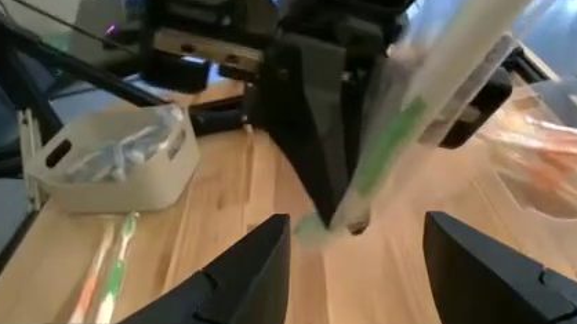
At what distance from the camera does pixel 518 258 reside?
76 mm

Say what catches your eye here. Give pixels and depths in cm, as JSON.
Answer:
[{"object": "white bin", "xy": [169, 173], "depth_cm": 57.8}]

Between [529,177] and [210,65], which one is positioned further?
[529,177]

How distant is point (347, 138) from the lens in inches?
7.65

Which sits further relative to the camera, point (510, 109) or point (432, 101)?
point (510, 109)

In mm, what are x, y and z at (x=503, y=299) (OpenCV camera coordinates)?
(33, 21, 67)

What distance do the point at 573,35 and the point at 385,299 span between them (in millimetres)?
2512

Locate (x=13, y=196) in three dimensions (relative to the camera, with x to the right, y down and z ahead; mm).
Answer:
(-1395, 173, 2372)

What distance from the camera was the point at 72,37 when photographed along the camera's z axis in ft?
3.32

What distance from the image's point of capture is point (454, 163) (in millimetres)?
526

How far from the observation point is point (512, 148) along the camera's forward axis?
0.43 m

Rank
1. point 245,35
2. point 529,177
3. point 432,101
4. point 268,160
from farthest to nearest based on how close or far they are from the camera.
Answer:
1. point 268,160
2. point 529,177
3. point 245,35
4. point 432,101

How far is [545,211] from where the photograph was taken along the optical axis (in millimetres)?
439

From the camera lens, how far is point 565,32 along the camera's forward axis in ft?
7.67

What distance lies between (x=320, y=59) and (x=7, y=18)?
604 millimetres

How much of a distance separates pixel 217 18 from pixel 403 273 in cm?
31.5

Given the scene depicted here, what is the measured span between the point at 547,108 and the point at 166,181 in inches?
18.20

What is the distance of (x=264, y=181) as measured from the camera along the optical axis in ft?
1.94
